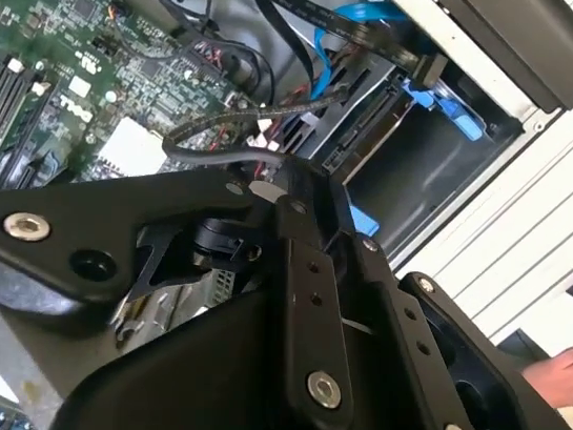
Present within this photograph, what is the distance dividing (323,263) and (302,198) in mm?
34

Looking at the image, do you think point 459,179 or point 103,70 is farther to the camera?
point 103,70

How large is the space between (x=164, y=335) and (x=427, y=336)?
52mm

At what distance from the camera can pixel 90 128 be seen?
33.6cm

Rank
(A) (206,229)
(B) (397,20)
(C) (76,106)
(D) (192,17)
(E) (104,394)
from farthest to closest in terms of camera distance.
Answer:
1. (C) (76,106)
2. (D) (192,17)
3. (B) (397,20)
4. (A) (206,229)
5. (E) (104,394)

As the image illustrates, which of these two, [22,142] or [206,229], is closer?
[206,229]

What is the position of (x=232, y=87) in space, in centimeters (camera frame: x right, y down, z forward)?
(-4.2, -10.0, 32.5)

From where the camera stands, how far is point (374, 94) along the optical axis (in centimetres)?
20.3

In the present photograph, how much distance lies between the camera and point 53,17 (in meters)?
0.299

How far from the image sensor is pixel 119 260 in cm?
7.1

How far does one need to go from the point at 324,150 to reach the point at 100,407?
6.93 inches

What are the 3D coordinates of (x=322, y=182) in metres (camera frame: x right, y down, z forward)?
(0.013, -0.012, 0.147)

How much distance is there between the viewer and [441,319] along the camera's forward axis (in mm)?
103

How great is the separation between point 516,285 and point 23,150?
1.632 ft

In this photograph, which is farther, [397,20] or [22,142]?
[22,142]

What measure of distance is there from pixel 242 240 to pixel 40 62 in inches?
11.45

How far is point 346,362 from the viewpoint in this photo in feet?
0.229

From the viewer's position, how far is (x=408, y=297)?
0.323 feet

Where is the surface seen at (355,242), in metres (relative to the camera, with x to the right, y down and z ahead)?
(0.020, 0.008, 0.118)

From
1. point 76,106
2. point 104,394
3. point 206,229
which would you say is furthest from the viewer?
point 76,106

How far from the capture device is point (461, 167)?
223 mm

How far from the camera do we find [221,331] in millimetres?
74
